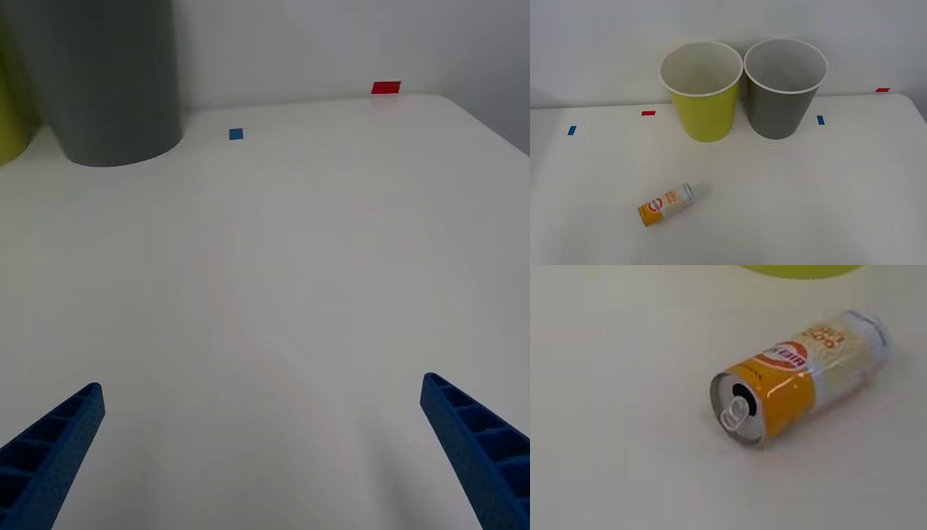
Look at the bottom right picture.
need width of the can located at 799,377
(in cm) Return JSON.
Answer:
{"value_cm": 5.3}
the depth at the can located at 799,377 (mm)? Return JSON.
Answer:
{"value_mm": 330}
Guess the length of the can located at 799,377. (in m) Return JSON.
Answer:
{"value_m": 0.137}
